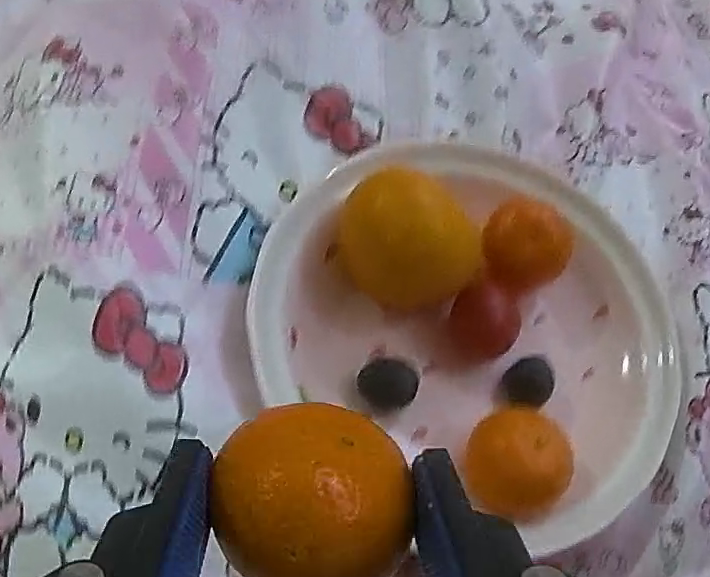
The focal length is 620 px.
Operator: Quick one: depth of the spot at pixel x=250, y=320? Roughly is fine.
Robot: Approximately 0.24 m.
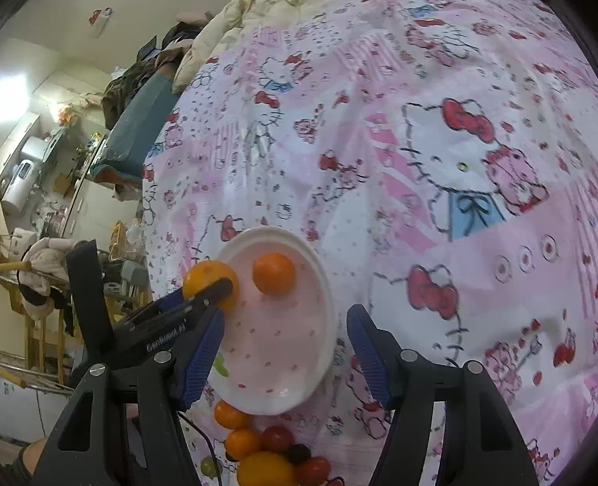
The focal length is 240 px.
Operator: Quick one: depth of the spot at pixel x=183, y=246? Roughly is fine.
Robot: Approximately 0.35 m.
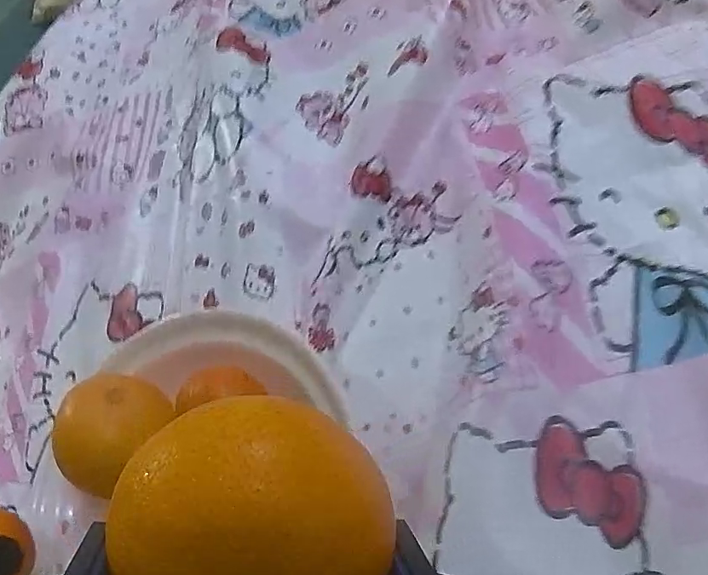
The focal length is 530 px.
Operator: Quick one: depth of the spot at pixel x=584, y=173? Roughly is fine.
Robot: Approximately 0.20 m.
